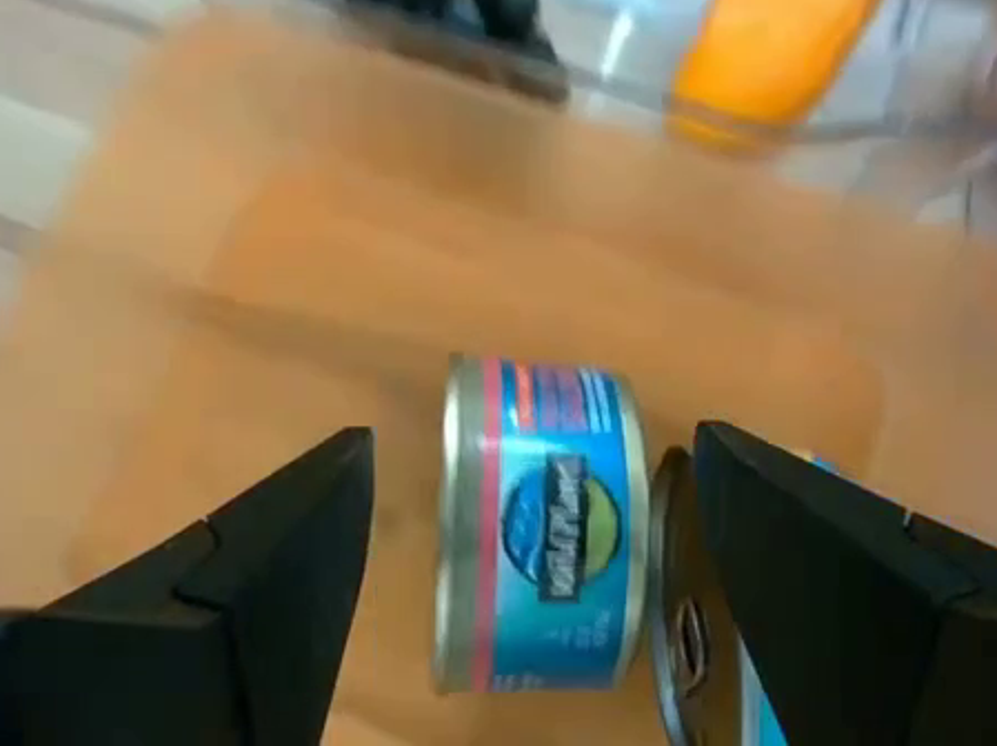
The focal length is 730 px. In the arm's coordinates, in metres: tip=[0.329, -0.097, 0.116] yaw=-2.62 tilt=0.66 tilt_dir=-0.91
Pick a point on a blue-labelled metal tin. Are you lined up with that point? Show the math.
Blue-labelled metal tin: pixel (534, 551)
Spot straight below the gripper: (553, 487)
Offset right in the picture ~ -0.004 m
Offset up in the picture ~ -0.013 m
Picture right, in the arm's axes = (cos(yaw), sin(yaw)) = (cos(-2.62), sin(-2.62)) = (-0.867, -0.498)
Picture up, in the arm's axes = (-sin(yaw), cos(yaw)) = (0.498, -0.867)
Move = offset right * picture right + offset up * picture up = -0.004 * (-0.867, -0.498) + (-0.013) * (0.498, -0.867) = (-0.003, 0.013) m
Goal = tip + move = (0.329, -0.097) + (-0.003, 0.013) = (0.326, -0.084) m
Distance to move = sqrt((-0.003)**2 + 0.013**2) = 0.013 m
Lined up (within 0.02 m)? 0.013 < 0.02, so yes
